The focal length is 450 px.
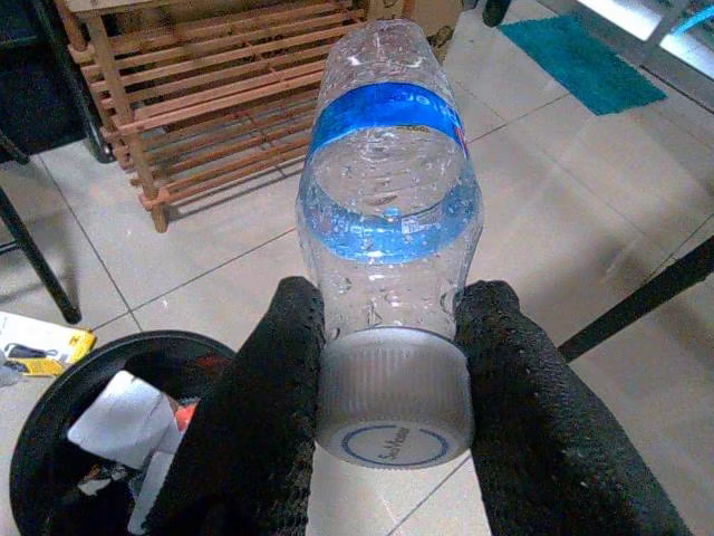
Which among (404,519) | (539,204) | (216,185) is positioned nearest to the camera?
(404,519)

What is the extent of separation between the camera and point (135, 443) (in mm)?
568

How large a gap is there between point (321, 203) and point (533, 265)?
97.8 cm

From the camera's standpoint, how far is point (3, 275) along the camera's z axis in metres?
0.789

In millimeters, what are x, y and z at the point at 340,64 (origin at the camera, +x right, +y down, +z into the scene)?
(-5, -62, 138)

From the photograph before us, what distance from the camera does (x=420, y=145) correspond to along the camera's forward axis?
0.332 ft

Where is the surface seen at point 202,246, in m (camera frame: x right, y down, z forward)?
(-0.302, -0.035, 0.880)

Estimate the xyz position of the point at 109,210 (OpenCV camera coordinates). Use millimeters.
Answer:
(-490, -106, 890)

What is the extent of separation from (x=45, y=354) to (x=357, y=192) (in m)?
0.799

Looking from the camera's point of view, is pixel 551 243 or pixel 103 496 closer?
pixel 103 496

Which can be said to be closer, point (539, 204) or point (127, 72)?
point (127, 72)

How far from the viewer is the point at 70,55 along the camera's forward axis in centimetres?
75.0

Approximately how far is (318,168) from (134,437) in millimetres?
585

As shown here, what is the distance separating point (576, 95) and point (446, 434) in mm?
1542

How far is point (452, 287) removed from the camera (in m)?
0.096

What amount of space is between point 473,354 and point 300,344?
1.31 inches

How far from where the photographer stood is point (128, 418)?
553 millimetres

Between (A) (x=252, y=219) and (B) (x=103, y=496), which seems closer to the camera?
(B) (x=103, y=496)

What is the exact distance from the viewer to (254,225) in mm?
925

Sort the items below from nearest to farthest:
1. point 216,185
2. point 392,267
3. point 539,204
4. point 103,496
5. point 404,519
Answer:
point 392,267 < point 103,496 < point 404,519 < point 216,185 < point 539,204

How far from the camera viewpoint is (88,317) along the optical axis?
776 millimetres

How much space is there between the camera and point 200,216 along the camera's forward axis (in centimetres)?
91.4

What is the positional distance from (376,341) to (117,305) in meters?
0.836
